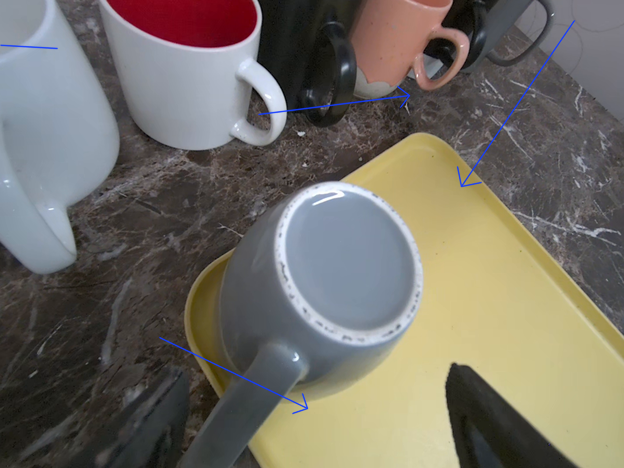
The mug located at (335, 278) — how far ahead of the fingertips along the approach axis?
0.5 in.
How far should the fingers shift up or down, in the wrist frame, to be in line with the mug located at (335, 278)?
1.1 in up.
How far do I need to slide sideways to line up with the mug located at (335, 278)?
0.2 in to the right.
